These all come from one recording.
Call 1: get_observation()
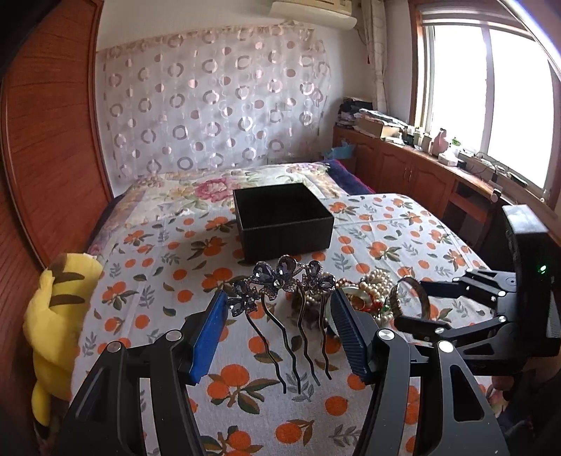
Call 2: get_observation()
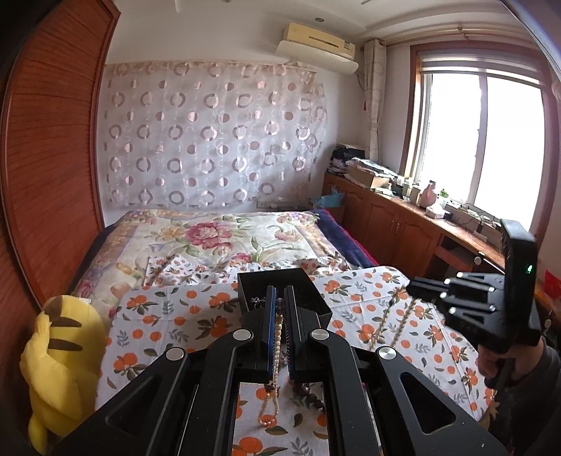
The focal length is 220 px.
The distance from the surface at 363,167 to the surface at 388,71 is 125.2 centimeters.
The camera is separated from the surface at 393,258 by 154.2 centimeters.
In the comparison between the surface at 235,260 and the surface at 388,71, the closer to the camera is the surface at 235,260.
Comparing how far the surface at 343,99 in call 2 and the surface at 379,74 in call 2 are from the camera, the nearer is the surface at 379,74 in call 2.
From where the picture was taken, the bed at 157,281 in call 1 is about 26.3 centimeters away.
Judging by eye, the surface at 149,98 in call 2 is 139.4 centimeters from the camera.
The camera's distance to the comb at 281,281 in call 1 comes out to 12.0 centimeters.
